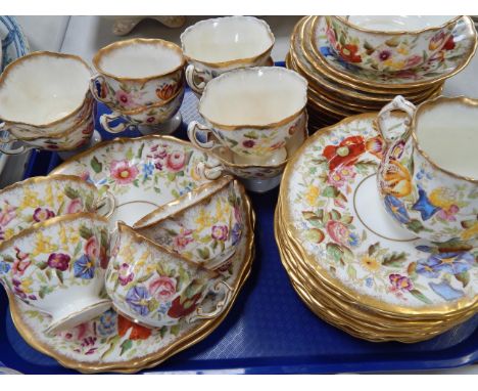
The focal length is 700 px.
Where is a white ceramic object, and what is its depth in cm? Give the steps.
Location: (251, 112)
Opposite edges: (188, 134), (305, 92)
Apparent size = sqrt((305 - 188)**2 + (134 - 92)**2) = 124 px
Real size ~ 11.0 cm
Distance = focal length * real size / apparent size = 700 * 11.0 / 124 = 62.1 cm
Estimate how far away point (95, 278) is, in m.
0.562
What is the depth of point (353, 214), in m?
0.554
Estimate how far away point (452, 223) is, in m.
0.498
